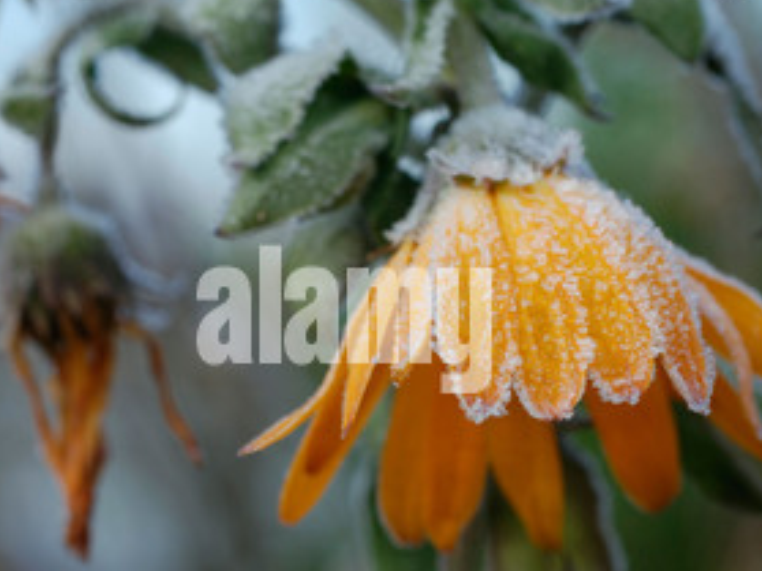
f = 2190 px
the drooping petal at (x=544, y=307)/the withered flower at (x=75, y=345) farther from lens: The withered flower
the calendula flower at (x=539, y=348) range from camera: 178mm
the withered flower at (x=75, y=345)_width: 15mm
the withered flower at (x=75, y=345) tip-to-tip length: 36mm
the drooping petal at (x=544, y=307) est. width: 6mm
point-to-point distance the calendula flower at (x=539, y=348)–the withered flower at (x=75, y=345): 65mm
